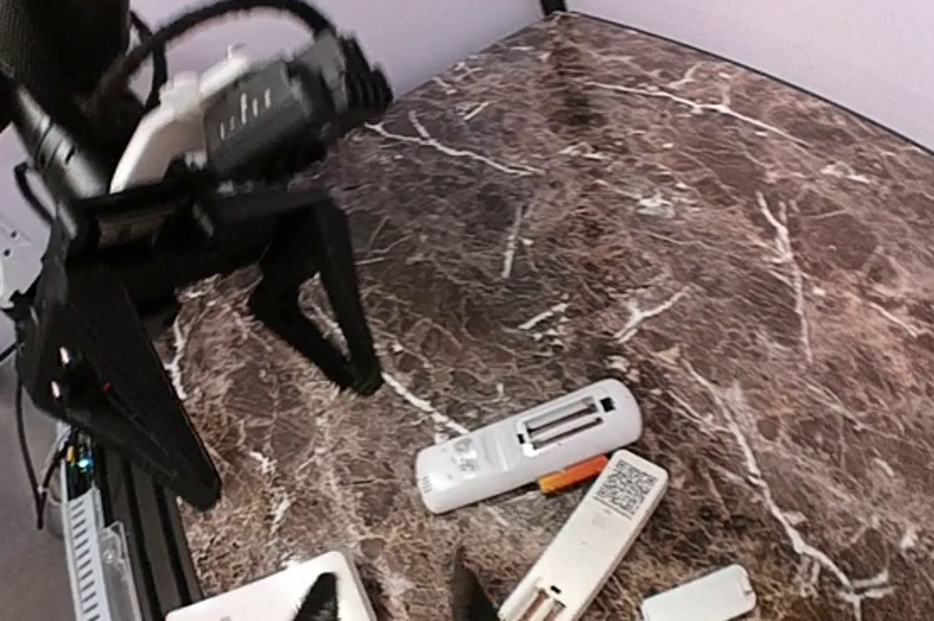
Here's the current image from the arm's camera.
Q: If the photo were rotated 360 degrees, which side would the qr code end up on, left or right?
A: right
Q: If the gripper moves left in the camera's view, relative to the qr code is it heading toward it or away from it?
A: away from it
